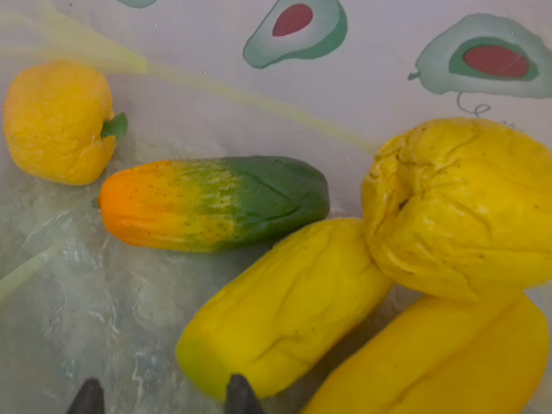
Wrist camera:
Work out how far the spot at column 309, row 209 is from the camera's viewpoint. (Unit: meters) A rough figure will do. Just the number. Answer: 0.23
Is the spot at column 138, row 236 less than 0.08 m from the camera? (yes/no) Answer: No.
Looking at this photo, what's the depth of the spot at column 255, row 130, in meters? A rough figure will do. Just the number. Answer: 0.29
